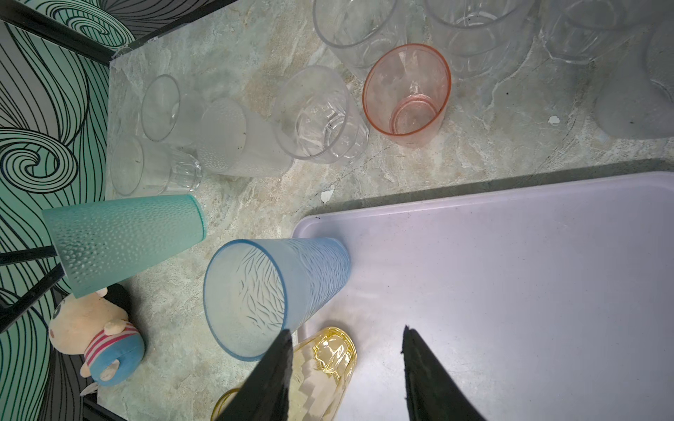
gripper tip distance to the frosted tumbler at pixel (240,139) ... 21.6 centimeters
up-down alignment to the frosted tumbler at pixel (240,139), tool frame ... 3.7 centimeters up
